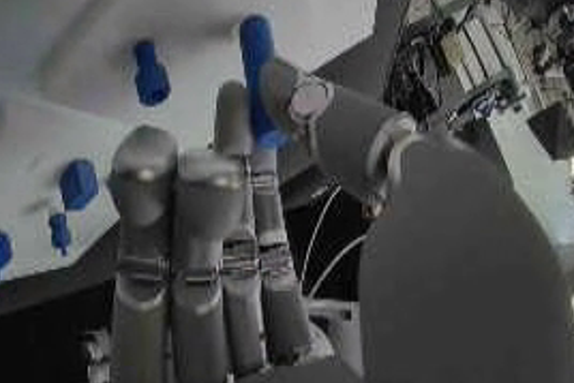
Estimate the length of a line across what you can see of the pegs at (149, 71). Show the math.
Actual span ≈ 2.4 cm
Opposite edges: (142, 39), (157, 106)
Span in the image = √((157 - 142)² + (106 - 39)²) = 69 px
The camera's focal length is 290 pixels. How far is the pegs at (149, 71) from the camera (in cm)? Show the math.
Depth = focal length · actual span / span in the image = 290 · 2.4 / 69 = 10.1 cm
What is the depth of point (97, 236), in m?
0.264
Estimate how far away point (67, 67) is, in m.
0.084
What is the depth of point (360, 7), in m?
0.180
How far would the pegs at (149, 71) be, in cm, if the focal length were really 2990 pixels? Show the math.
Depth = focal length · actual span / span in the image = 2990 · 2.4 / 69 = 104.0 cm
